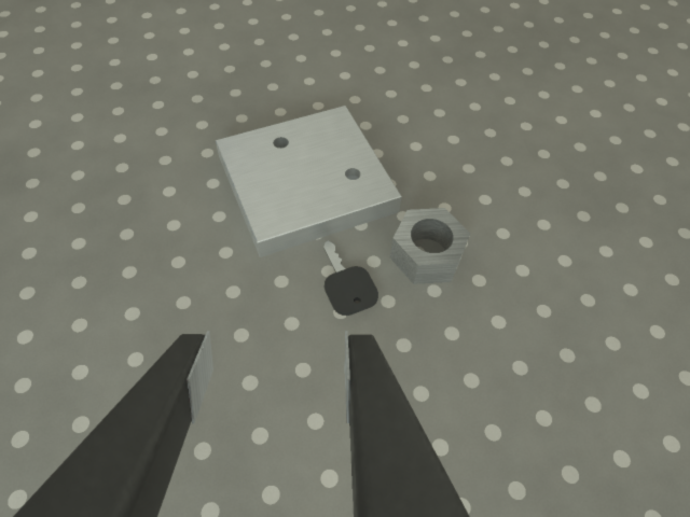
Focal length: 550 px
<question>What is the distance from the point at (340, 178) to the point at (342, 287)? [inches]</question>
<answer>2.8 in</answer>
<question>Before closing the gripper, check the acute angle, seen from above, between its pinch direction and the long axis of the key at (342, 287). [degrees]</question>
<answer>67 degrees</answer>
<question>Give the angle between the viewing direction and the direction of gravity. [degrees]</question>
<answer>33 degrees</answer>
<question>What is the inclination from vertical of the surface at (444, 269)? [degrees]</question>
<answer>0 degrees</answer>
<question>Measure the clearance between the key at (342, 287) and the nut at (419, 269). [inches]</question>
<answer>0.7 in</answer>
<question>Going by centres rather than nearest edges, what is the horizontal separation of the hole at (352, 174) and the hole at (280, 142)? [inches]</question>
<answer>2.1 in</answer>
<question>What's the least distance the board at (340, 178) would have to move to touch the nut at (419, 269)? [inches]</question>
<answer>0.5 in</answer>
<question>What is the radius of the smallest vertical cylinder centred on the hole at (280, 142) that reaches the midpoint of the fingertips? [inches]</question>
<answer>7.9 in</answer>
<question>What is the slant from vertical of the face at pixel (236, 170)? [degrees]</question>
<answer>90 degrees</answer>
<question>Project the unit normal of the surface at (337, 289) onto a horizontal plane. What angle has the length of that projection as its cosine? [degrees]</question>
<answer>90 degrees</answer>
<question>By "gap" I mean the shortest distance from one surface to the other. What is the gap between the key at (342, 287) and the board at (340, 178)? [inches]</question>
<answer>0.2 in</answer>
